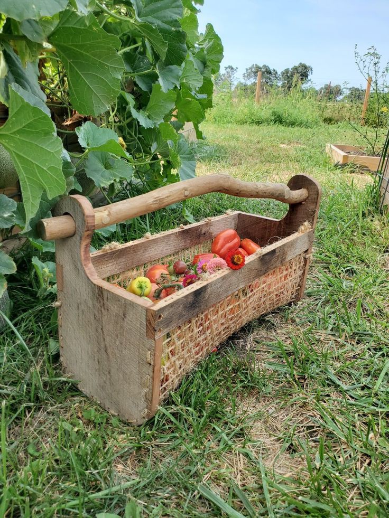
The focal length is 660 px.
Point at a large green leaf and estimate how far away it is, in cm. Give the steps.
Pixel: (89, 62)
Opposite edges: (73, 11), (103, 111)
Apparent size = sqrt((103 - 73)**2 + (111 - 11)**2) = 104 px
Actual size ~ 18.9 cm
Depth = focal length * actual size / apparent size = 660 * 18.9 / 104 = 119.9 cm
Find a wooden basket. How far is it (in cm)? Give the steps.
Pixel: (183, 320)
Opposite edges: (60, 350), (318, 202)
Apparent size = sqrt((318 - 60)**2 + (350 - 202)**2) = 297 px
Actual size ~ 53.3 cm
Depth = focal length * actual size / apparent size = 660 * 53.3 / 297 = 118.4 cm
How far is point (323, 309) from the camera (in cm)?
157.6
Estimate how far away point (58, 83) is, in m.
1.50
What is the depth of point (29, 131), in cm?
100.7
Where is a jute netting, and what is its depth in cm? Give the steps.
Pixel: (219, 314)
Opposite edges: (163, 342), (304, 265)
Apparent size = sqrt((304 - 163)**2 + (342 - 265)**2) = 161 px
Actual size ~ 31.8 cm
Depth = focal length * actual size / apparent size = 660 * 31.8 / 161 = 130.4 cm
